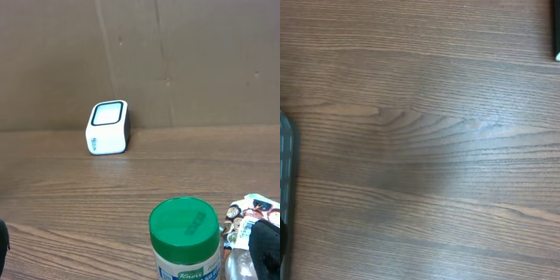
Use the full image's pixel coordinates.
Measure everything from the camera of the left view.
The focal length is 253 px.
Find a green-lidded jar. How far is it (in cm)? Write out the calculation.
Location: (185, 238)
Edge pixels: (150, 238), (219, 238)
Apparent span = 219 − 150 = 69 px
True span ≈ 6.2 cm
Distance = focal length × true span / apparent span = 253 × 6.2 / 69 = 22.7 cm
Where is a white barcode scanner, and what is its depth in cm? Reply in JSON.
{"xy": [109, 127], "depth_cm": 55.3}
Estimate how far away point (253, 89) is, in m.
0.531
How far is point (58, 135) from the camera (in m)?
0.746
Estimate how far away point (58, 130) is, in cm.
78.0
